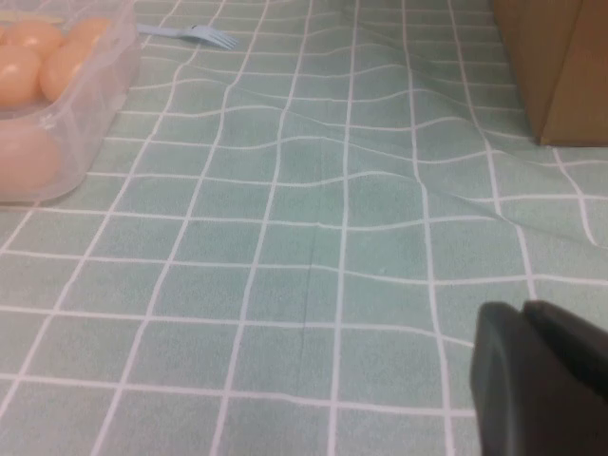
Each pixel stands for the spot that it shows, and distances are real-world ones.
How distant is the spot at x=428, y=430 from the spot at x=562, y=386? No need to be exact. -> 17 centimeters
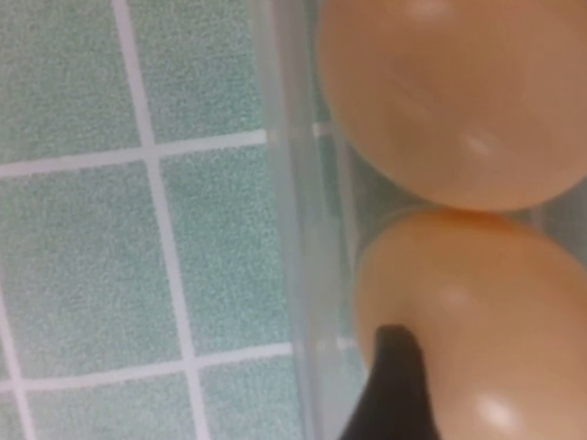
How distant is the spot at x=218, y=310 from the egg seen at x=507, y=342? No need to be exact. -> 7 centimeters
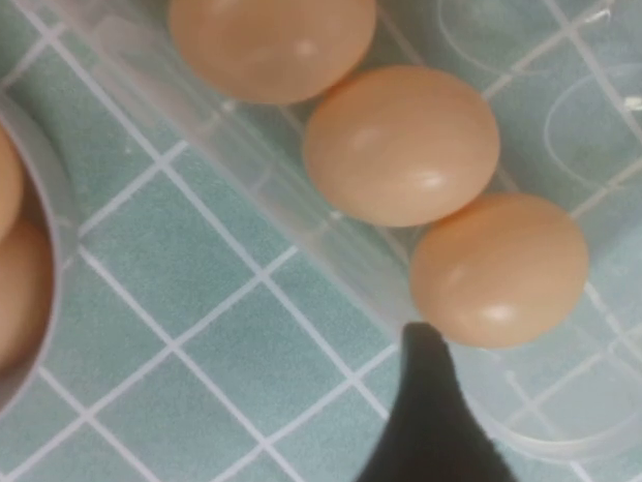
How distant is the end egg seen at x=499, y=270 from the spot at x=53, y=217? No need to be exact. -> 11 centimeters
